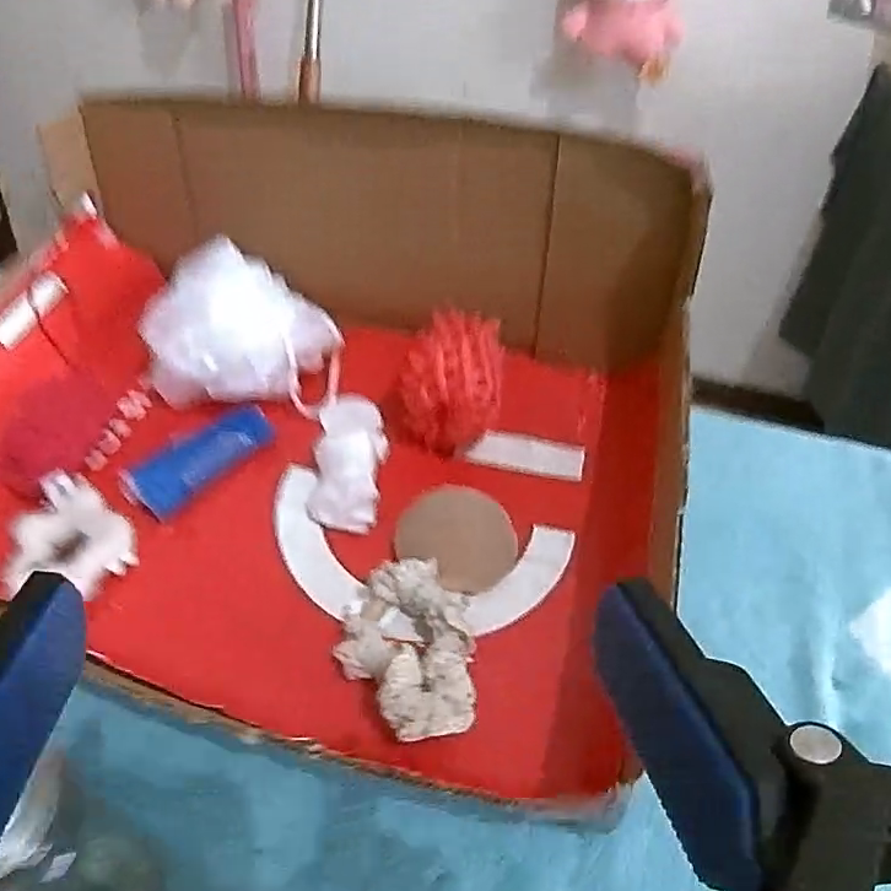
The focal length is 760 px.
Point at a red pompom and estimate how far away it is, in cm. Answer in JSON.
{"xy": [453, 372], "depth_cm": 34.0}
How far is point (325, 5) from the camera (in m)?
1.199
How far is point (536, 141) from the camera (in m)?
0.344
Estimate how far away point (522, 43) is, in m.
1.126
